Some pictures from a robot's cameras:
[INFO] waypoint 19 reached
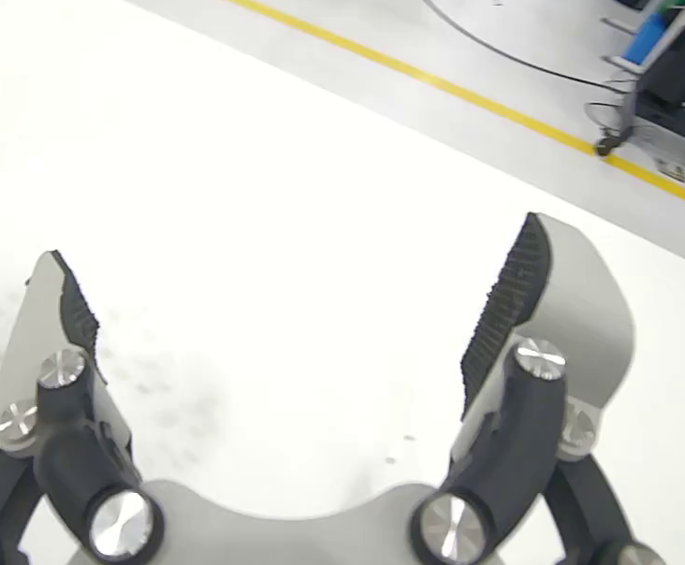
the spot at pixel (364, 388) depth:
26 centimetres
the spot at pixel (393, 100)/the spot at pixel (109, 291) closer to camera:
The spot at pixel (109, 291)
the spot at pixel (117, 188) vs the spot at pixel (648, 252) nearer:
The spot at pixel (117, 188)
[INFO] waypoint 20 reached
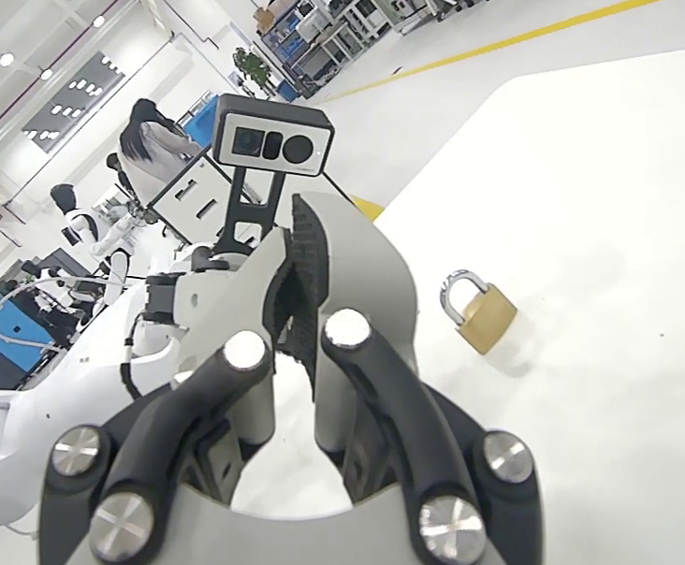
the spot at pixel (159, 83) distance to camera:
544 centimetres
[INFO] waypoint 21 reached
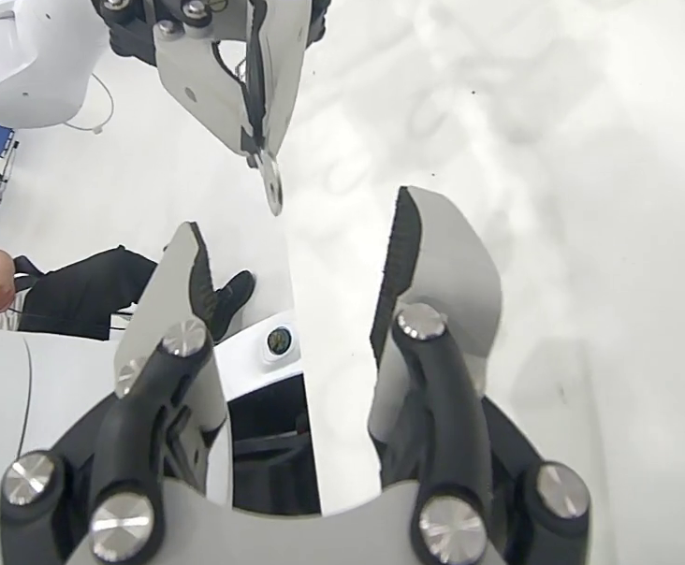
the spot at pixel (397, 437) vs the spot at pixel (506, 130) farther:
The spot at pixel (506, 130)
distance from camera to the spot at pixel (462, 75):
28 centimetres
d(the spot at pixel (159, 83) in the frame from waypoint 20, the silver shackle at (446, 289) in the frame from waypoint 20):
621 centimetres
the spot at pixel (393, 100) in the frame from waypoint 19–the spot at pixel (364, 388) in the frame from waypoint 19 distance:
156 centimetres
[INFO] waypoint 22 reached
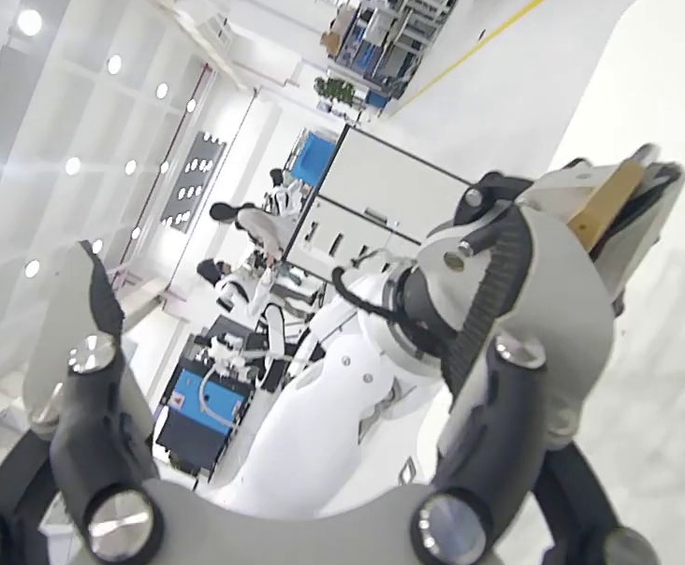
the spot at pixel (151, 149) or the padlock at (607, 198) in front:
The padlock at (607, 198)
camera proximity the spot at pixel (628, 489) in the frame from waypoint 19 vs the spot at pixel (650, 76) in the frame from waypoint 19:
The spot at pixel (628, 489) in the frame from waypoint 19
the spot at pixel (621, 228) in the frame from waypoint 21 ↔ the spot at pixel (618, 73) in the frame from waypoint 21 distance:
8 centimetres
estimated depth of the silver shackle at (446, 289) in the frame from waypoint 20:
37 centimetres
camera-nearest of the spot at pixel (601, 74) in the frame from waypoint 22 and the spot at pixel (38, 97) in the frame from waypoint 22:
The spot at pixel (601, 74) in the frame from waypoint 22
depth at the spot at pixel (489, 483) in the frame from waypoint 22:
7 centimetres
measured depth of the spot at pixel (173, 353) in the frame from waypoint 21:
8 centimetres
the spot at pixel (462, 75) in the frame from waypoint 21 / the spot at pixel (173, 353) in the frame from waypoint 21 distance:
27 centimetres
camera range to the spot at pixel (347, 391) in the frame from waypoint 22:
33 centimetres
